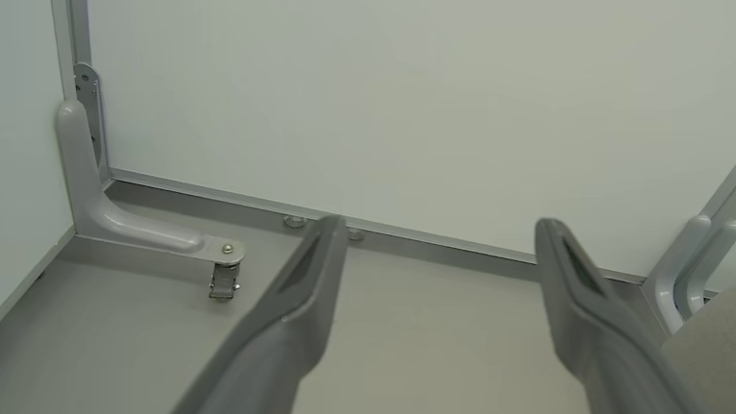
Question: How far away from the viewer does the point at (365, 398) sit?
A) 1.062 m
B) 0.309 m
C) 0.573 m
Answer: C)

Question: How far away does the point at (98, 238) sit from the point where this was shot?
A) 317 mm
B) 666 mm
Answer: B)

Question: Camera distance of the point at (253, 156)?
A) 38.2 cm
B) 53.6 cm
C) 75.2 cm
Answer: C)

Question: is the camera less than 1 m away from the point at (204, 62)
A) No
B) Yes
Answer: B)

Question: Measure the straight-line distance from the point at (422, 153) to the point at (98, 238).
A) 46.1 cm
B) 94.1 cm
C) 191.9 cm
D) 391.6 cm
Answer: A)

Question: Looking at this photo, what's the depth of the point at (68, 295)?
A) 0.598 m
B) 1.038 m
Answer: A)

